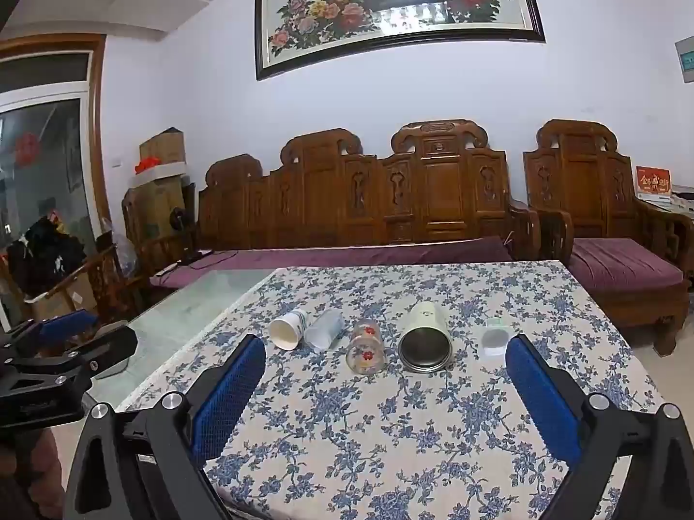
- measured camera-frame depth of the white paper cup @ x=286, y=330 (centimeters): 57.4
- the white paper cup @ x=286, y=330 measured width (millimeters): 65
